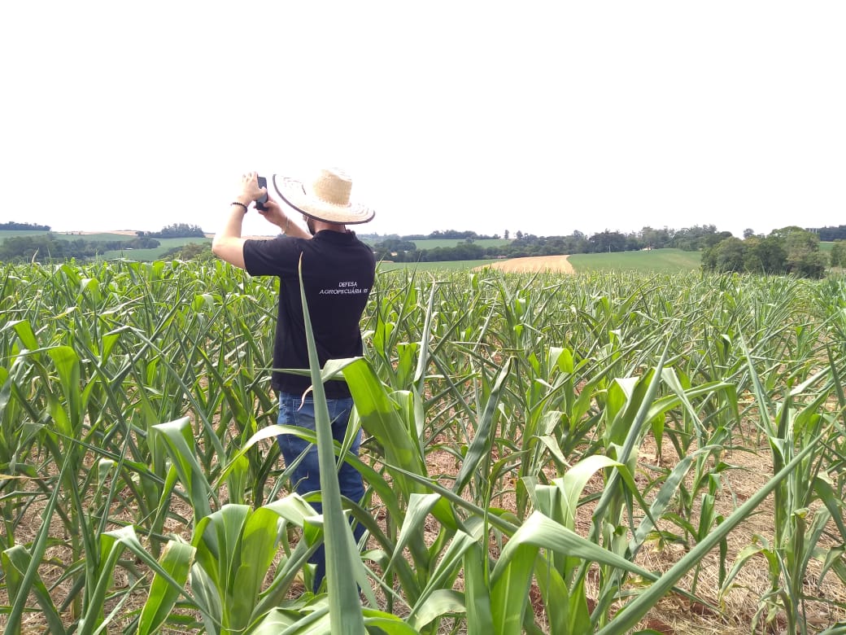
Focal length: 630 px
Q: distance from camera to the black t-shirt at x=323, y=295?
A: Somewhere near 256.6 cm.
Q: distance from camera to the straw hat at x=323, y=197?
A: Somewhere near 261.8 cm.
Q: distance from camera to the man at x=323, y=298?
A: Somewhere near 256.8 cm.
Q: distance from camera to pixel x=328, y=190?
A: Somewhere near 261.4 cm.
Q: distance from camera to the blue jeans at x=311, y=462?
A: Somewhere near 249.9 cm.
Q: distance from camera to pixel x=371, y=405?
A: Somewhere near 157.3 cm.
